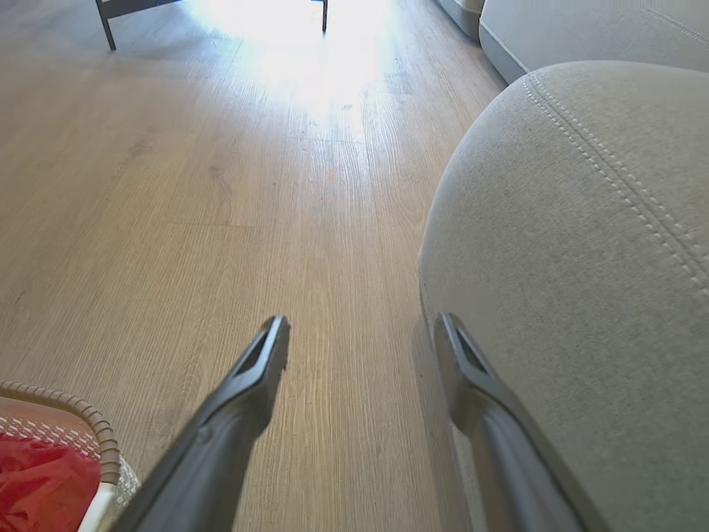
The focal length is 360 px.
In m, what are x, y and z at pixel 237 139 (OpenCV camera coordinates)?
(-0.255, -0.275, 0.799)

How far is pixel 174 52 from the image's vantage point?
1089mm

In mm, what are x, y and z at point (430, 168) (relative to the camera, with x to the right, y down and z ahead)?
(162, -210, 791)

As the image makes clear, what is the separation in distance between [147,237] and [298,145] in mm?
369

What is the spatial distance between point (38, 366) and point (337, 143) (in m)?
0.65

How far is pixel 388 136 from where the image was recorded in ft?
2.83

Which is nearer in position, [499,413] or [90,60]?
[499,413]

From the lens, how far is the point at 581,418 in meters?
0.17

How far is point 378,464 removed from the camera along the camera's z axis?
390 mm

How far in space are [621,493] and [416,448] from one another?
0.29 metres

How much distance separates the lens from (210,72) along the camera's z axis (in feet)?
3.34

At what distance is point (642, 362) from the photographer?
0.14 metres

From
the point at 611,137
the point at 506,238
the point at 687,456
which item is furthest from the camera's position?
the point at 506,238

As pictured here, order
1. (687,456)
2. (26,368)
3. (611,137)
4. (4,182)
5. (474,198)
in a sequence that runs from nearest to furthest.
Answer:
(687,456) < (611,137) < (474,198) < (26,368) < (4,182)

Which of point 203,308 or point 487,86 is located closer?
point 203,308

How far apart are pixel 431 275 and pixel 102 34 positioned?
4.596ft

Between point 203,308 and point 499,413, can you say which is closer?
point 499,413

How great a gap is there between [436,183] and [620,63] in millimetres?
501

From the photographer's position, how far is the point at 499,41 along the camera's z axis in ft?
3.64

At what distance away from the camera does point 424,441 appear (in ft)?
1.35

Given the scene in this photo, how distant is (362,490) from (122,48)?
1.34 m

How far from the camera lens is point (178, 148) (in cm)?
75.5

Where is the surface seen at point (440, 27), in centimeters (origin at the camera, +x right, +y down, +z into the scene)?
(35.9, -99.7, 151.9)
